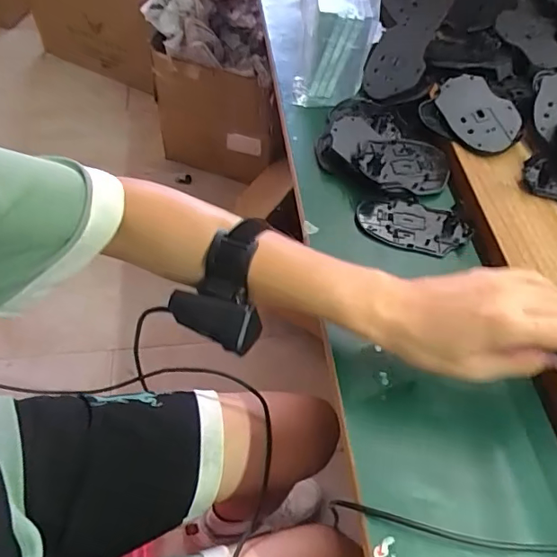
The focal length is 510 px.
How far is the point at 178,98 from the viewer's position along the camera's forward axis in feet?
4.456

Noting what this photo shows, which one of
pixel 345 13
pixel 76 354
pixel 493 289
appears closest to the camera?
pixel 493 289

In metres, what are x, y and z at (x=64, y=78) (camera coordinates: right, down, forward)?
(-0.761, -0.710, 1.795)

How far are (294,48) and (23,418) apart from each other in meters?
0.577

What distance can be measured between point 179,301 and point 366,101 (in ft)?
1.205

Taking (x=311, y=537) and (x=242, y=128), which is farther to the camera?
(x=242, y=128)

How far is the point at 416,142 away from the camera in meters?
0.578

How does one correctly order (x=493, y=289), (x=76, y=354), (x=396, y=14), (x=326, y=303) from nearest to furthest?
(x=493, y=289), (x=326, y=303), (x=396, y=14), (x=76, y=354)

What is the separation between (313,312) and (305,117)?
0.308m

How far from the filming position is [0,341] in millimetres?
1254

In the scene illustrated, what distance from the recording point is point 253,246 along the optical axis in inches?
15.59

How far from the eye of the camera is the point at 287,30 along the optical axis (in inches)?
28.13

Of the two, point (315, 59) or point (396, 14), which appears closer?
point (315, 59)

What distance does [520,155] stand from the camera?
1.845 ft

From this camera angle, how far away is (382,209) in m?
0.538

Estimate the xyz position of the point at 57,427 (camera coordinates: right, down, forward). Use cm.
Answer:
(-23.4, 15.7, 53.5)

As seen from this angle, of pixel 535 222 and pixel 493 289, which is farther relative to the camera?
pixel 535 222

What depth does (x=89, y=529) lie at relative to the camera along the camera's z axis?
0.524 meters

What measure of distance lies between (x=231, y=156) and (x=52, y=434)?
3.494ft

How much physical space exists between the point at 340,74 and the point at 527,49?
240 mm

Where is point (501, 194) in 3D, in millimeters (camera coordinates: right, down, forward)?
(235, -88, 531)

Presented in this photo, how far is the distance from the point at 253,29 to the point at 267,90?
13.3 centimetres

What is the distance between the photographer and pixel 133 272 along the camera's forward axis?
142.6 centimetres
